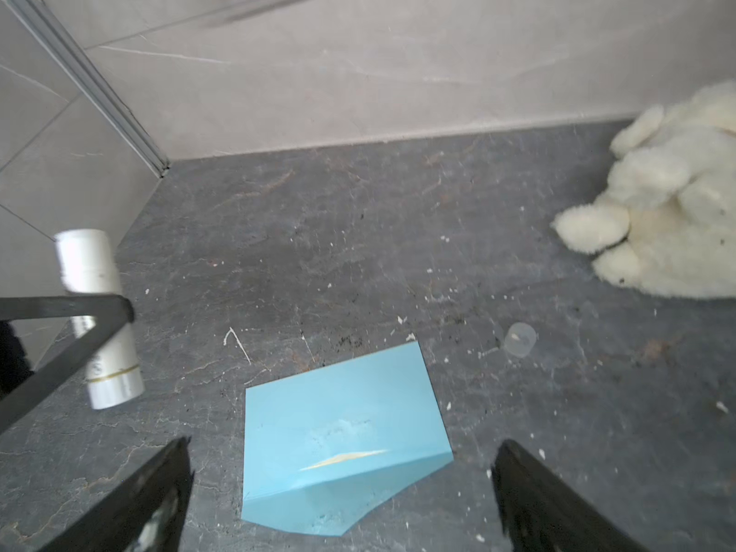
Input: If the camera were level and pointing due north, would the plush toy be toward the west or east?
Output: East.
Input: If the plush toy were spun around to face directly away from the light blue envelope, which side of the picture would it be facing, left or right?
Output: Right.
